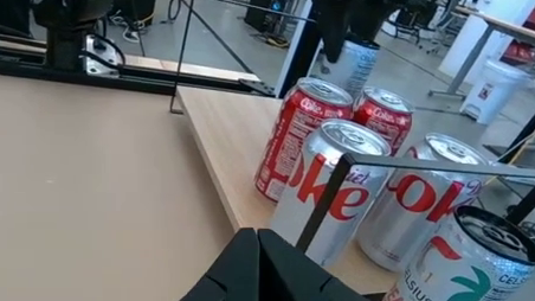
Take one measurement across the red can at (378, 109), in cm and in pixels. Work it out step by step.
Actual size ≈ 6.0 cm
Endpoints: (362, 95), (407, 135)
Size in the image = √((407 - 362)² + (135 - 95)²) = 60 px
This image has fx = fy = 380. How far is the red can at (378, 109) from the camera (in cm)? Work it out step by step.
Distance from the camera = focal length · actual size / size in the image = 380 · 6.0 / 60 = 38.0 cm
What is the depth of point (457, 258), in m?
0.239
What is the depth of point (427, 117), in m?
3.800
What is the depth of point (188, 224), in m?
0.412
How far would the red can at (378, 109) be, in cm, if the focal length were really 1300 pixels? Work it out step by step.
Distance from the camera = focal length · actual size / size in the image = 1300 · 6.0 / 60 = 130.0 cm
